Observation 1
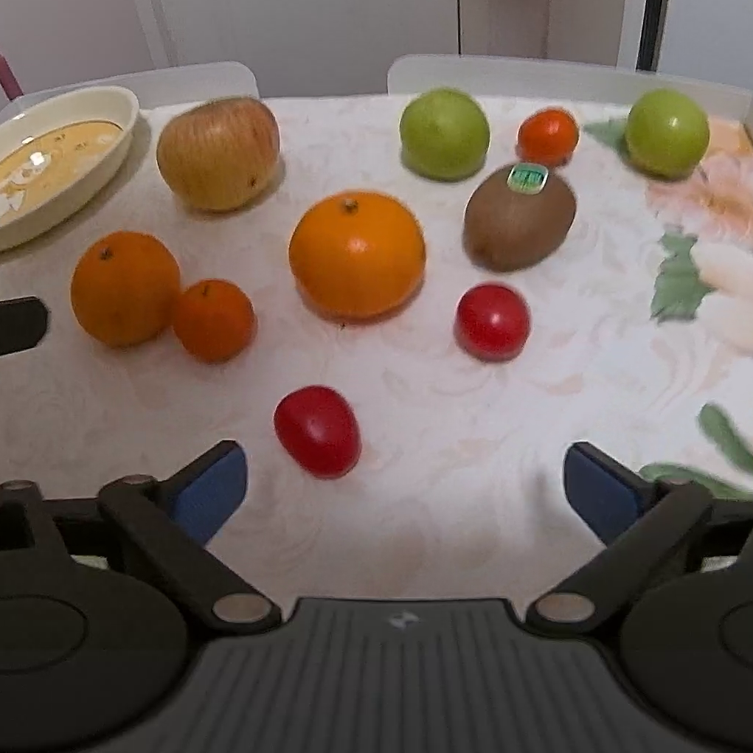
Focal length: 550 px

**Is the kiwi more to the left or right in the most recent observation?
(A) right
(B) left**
(A)

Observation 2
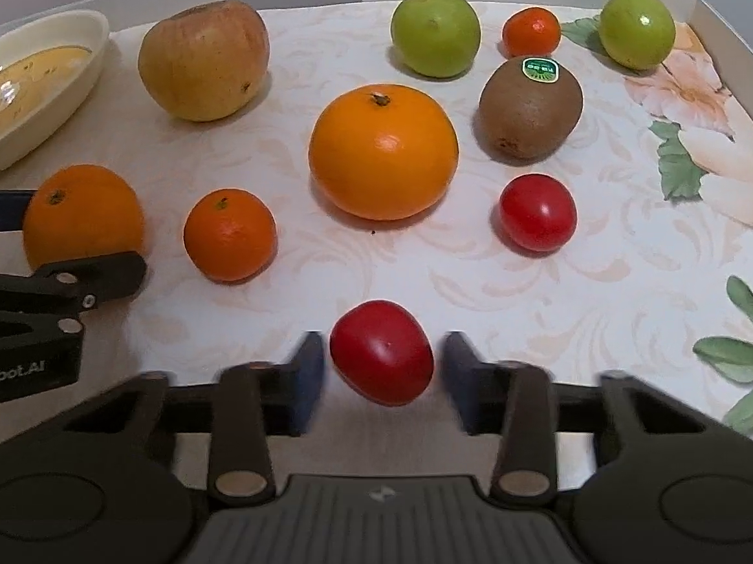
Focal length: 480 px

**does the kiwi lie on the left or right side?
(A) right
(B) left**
(A)

